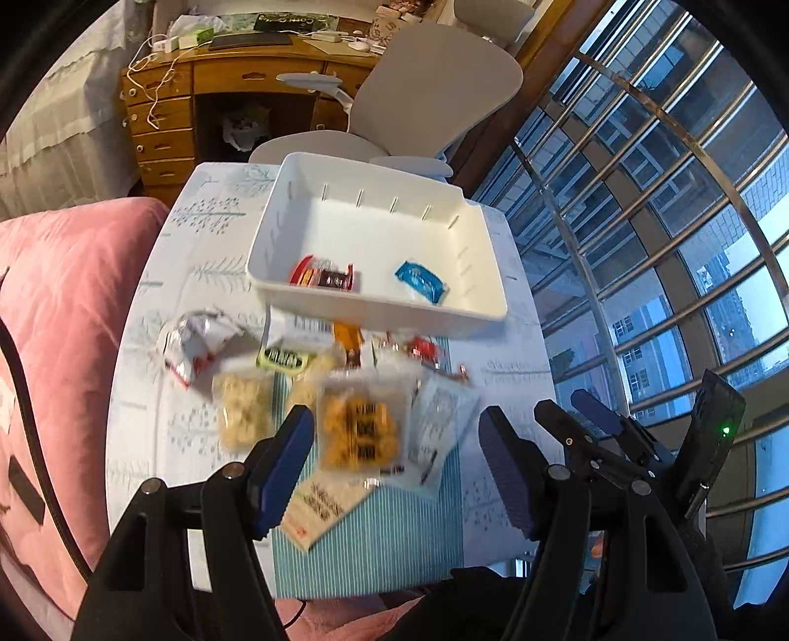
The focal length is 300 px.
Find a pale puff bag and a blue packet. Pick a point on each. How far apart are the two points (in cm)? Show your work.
Pale puff bag: at (244, 411), depth ≈ 27.4 cm
Blue packet: at (419, 279), depth ≈ 42.3 cm
Gap in the image plane ≈ 24.3 cm
Depth gap = 42.3 - 27.4 = 14.9 cm
Straight-line distance = √(gap in the image plane² + depth gap²) = √(24.3² + 14.9²) = 28.5 cm
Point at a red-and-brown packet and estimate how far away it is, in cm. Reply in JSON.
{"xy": [325, 276], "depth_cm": 37.7}
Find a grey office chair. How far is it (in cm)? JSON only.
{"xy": [434, 83], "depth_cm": 60.4}
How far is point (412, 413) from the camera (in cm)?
31.5
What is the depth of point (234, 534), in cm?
5.5
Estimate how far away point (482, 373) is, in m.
0.419
